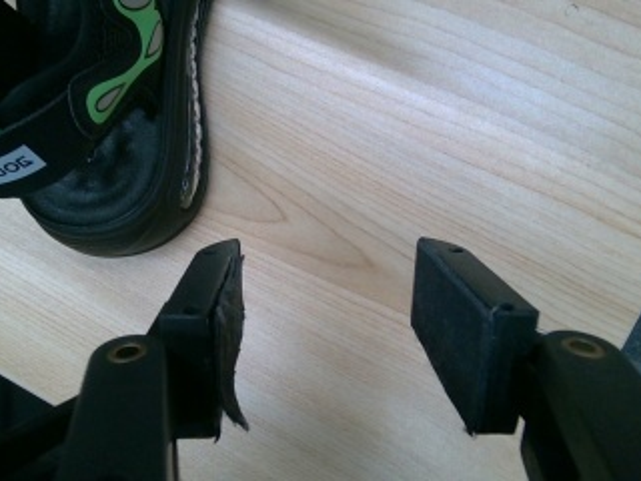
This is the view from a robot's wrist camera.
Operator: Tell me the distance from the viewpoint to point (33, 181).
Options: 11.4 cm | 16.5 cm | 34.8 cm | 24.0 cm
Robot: 11.4 cm
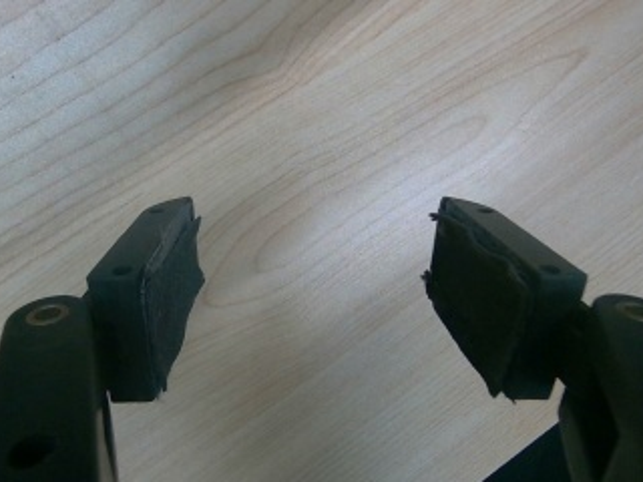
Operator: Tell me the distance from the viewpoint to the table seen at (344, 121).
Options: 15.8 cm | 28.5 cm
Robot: 15.8 cm
